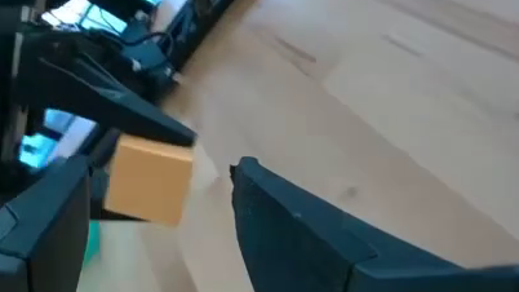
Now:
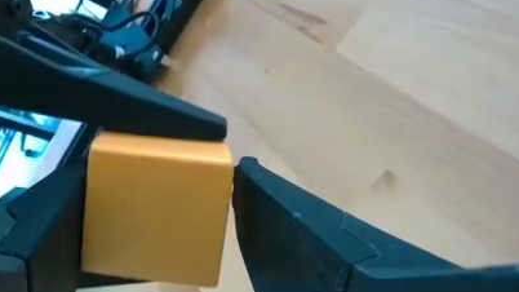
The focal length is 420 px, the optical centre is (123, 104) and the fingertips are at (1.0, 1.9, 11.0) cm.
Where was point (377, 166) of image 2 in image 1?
[341, 182]
